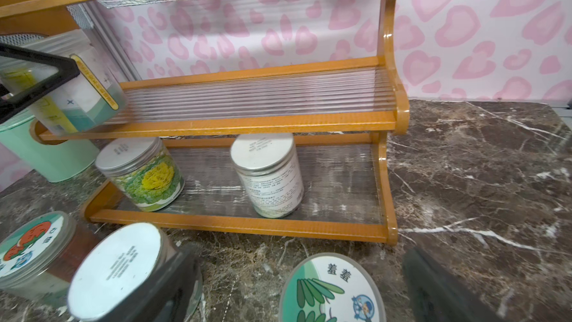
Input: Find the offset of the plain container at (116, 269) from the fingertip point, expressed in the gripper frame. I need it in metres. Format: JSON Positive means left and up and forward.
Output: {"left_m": 0.180, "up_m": -0.116, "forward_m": 0.074}
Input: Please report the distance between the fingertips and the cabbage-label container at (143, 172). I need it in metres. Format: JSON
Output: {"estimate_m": 0.322}
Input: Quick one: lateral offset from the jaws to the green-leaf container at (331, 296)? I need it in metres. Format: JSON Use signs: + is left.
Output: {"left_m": -0.028}
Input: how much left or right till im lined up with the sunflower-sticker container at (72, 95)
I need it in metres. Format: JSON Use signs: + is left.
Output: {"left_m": 0.231}
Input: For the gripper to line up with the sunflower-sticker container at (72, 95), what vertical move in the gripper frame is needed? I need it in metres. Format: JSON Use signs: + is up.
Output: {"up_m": 0.026}
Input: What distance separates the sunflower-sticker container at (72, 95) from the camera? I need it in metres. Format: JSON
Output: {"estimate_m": 0.221}
